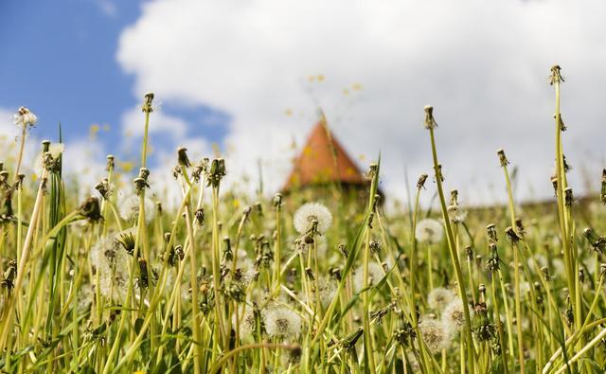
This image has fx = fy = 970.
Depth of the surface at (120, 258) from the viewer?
Approximately 1081 millimeters
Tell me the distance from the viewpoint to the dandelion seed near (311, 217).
Approximately 1104 millimeters
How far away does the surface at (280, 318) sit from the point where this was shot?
Approximately 1076 millimeters
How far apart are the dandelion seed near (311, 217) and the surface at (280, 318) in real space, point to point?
Approximately 120 millimeters
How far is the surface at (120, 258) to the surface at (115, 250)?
Approximately 16 millimeters
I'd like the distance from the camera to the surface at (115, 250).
Approximately 1070 millimeters
